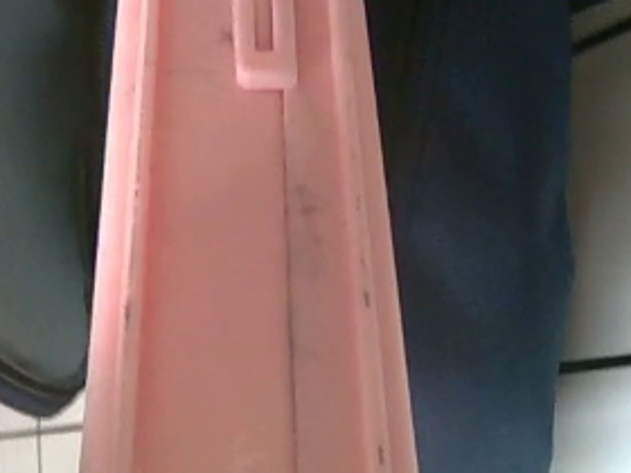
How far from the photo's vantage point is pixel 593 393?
280 mm

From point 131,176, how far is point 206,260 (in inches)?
0.45

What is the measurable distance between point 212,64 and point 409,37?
0.447 ft

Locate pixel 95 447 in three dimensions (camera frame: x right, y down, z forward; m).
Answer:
(-0.018, 0.017, 0.071)

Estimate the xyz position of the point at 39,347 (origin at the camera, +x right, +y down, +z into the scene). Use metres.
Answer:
(-0.085, 0.034, 0.266)

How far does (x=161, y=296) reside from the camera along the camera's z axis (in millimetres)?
79

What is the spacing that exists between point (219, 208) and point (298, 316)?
13 mm

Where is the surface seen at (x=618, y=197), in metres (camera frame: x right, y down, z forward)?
(0.091, -0.012, 0.281)

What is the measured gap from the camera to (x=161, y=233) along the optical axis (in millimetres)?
82

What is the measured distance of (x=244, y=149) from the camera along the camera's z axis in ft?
0.289

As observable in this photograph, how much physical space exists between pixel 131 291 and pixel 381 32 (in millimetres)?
159

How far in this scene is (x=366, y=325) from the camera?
0.263 ft

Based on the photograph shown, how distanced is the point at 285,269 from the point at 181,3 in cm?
3.3

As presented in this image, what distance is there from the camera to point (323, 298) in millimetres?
81

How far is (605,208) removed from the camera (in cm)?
28.4

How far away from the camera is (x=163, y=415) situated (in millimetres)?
73

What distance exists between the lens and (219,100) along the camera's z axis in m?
0.090

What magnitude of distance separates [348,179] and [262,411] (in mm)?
25
